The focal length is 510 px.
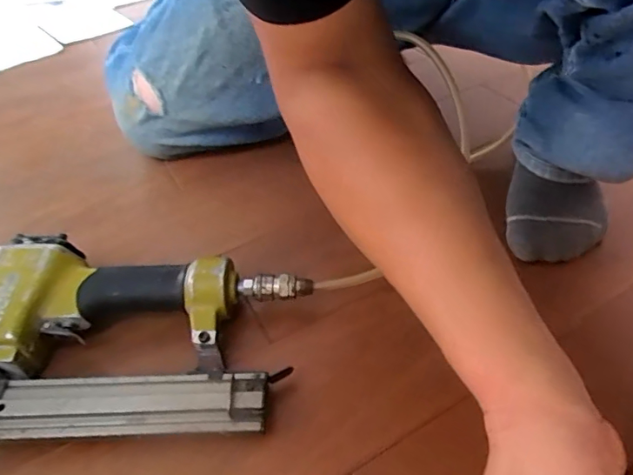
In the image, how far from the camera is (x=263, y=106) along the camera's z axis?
579mm

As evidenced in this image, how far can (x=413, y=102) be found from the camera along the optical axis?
0.326m

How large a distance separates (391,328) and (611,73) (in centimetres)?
25.6

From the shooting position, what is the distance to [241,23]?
53.3cm

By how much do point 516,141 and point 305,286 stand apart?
263 mm

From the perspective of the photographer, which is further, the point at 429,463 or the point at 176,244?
the point at 176,244

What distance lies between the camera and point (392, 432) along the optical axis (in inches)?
14.64

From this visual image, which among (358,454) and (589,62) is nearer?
(589,62)

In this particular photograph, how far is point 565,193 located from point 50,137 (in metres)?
0.646

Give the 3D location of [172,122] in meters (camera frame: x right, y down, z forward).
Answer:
(-0.161, -0.131, 0.581)

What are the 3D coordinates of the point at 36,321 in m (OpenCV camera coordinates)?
(-0.215, 0.064, 0.413)

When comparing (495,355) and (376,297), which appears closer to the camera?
(495,355)

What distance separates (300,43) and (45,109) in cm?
60.8

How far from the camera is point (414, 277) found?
0.909ft

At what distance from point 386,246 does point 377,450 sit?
0.160 meters

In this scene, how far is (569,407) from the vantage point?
225 millimetres

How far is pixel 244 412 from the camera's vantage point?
363 mm

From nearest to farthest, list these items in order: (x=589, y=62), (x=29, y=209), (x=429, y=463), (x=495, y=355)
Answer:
(x=495, y=355), (x=589, y=62), (x=429, y=463), (x=29, y=209)

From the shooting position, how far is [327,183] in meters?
0.317

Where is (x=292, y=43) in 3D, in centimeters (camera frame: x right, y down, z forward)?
(-1.3, -11.2, 28.9)

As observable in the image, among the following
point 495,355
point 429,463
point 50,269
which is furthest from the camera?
point 50,269

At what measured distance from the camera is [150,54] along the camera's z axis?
0.554 meters

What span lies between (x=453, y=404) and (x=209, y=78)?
1.341 feet
